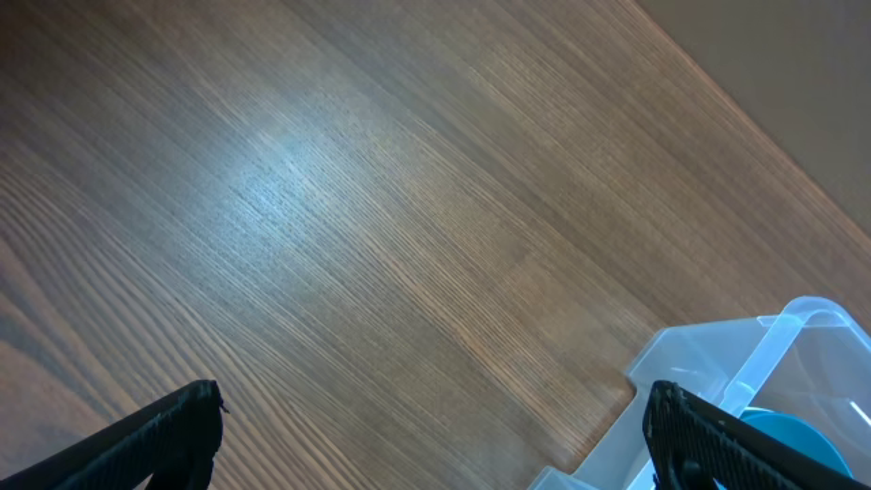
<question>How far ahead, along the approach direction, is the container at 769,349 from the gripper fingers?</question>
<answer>About 136 millimetres along the axis.</answer>
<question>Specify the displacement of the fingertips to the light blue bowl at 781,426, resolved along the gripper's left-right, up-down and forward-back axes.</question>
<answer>The fingertips need to go 256 millimetres to the right, 190 millimetres down and 162 millimetres forward.</answer>
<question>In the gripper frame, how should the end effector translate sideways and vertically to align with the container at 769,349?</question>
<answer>The alignment correction needed for the container at 769,349 in the end effector's frame is 198 millimetres to the right and 97 millimetres down.</answer>
